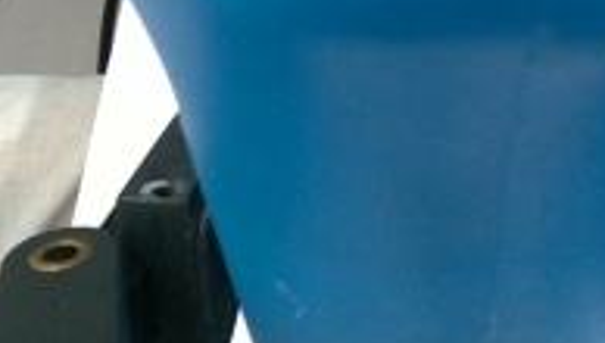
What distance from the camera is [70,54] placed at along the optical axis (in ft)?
4.46

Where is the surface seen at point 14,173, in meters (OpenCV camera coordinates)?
(-0.171, -0.001, 0.421)

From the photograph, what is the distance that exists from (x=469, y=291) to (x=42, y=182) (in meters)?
0.40

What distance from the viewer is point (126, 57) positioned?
27.4cm

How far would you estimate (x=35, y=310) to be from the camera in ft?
0.21

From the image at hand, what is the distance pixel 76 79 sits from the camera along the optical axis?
475 mm

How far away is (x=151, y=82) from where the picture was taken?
0.26m

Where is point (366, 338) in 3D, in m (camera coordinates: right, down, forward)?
(0.006, 0.016, 0.066)

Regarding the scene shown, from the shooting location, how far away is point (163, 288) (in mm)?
80

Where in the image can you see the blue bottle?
[447,107]

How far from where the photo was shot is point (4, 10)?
4.887 ft

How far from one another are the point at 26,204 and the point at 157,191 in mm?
371

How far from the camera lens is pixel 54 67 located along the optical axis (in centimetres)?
134.0
